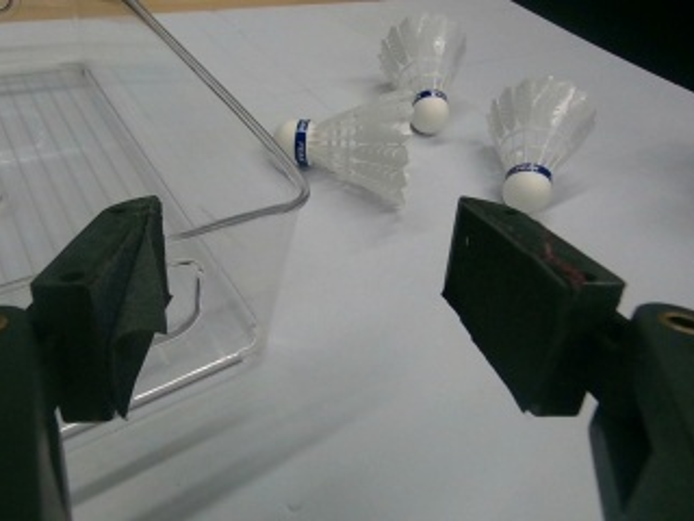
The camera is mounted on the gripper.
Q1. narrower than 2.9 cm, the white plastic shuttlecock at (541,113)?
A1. no

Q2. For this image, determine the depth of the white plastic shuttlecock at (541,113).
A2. 10.9 in

